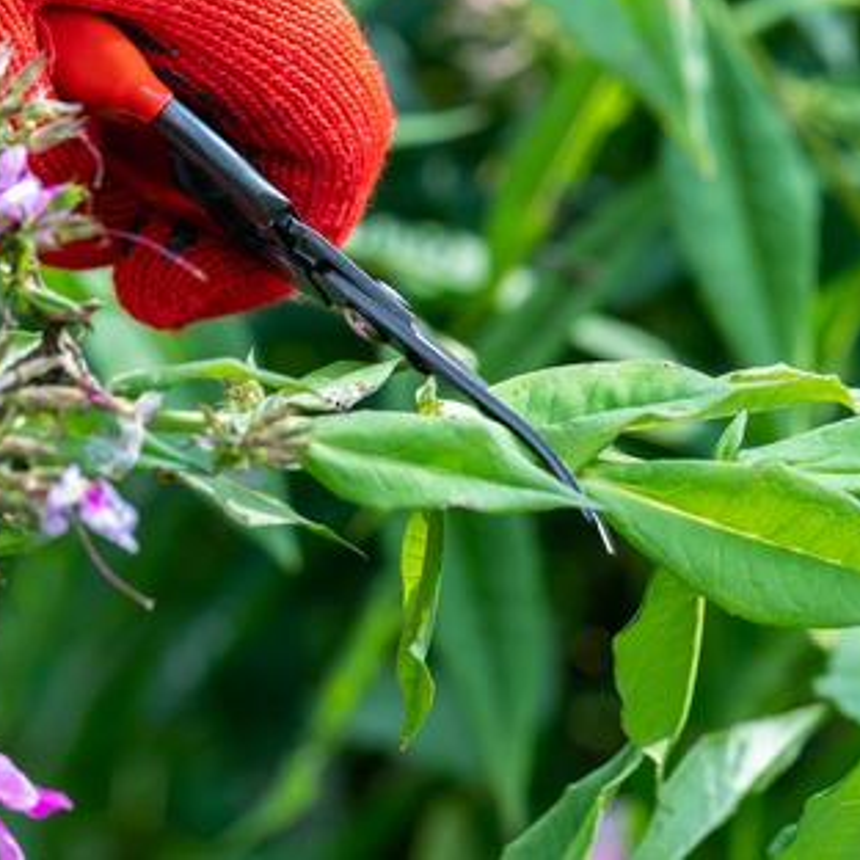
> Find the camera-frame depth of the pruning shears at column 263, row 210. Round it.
Approx. 60 centimetres
